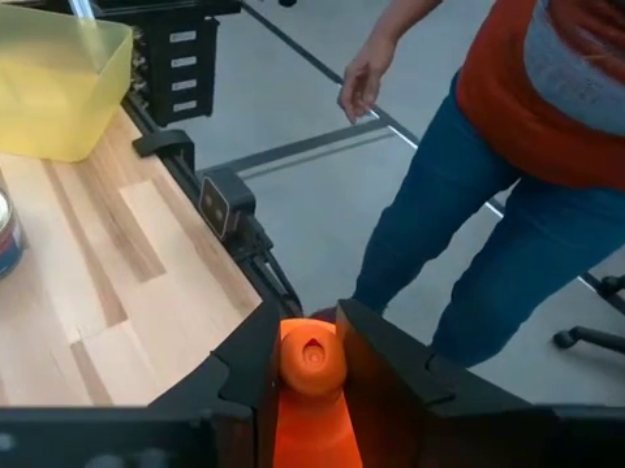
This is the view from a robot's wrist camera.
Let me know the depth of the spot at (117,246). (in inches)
14 in
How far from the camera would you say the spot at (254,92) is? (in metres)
2.11 m
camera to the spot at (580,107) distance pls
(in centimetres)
52 cm
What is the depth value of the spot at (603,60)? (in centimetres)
47 cm
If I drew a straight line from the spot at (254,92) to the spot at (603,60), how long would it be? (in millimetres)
1820 mm
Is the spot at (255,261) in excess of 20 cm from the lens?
yes
